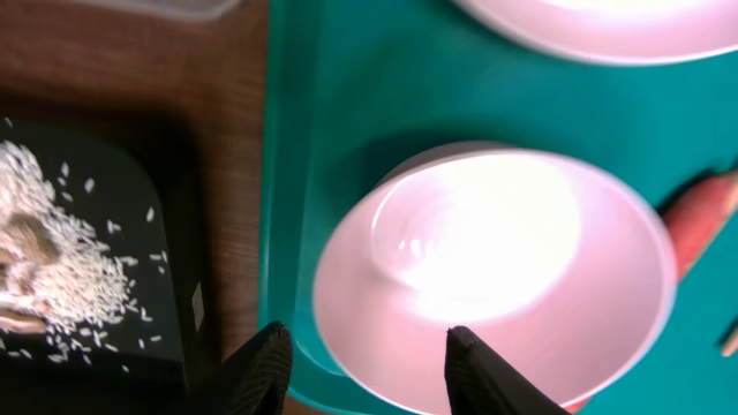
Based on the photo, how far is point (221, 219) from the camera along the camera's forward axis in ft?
0.584

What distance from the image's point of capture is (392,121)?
5.84 inches

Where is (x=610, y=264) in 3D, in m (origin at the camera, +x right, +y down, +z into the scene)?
(0.090, 0.021, 0.139)

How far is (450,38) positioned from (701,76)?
0.295 ft

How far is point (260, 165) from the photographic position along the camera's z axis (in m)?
0.164

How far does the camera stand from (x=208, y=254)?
0.610 ft

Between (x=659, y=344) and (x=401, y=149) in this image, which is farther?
(x=659, y=344)

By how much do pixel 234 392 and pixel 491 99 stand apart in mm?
127

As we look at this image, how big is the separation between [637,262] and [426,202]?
7.7 cm

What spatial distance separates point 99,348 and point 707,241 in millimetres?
314

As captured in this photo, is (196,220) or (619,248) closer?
(619,248)

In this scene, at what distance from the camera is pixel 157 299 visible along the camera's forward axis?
7.86 inches

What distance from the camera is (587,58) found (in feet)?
0.370

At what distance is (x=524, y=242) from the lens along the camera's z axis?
151 mm

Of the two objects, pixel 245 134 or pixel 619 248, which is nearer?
pixel 619 248

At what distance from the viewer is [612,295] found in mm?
139

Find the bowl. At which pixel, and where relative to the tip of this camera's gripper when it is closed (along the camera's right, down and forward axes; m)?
(496,265), offset (0.054, -0.010, 0.062)

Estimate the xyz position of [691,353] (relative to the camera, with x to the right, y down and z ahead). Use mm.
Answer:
(165, 74, 191)
